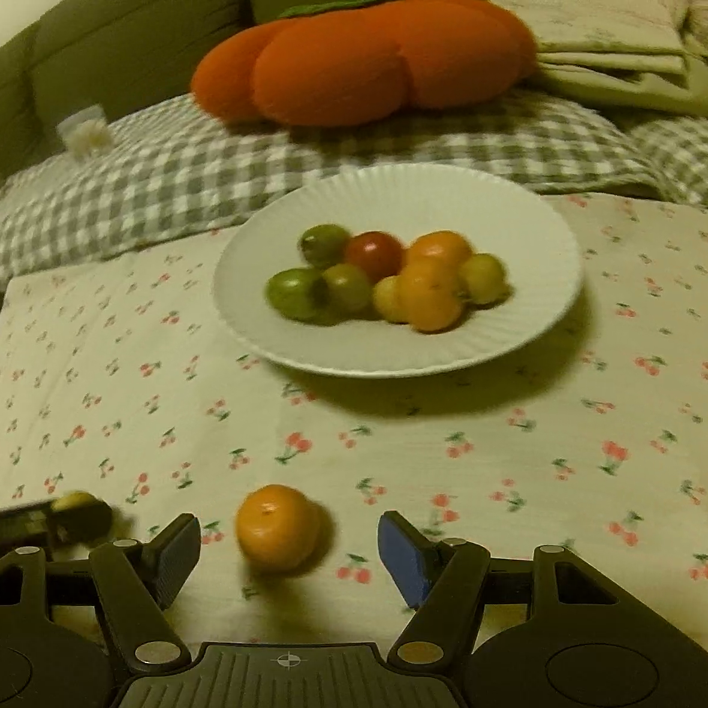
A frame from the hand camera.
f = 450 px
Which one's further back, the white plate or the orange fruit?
the white plate
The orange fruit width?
around 3.3cm
